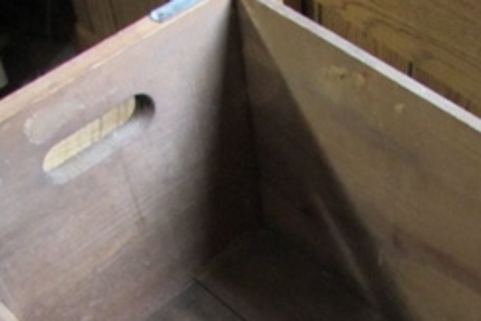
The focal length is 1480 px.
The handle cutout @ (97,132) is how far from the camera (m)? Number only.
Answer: 1.197
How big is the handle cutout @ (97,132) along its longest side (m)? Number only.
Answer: 0.102
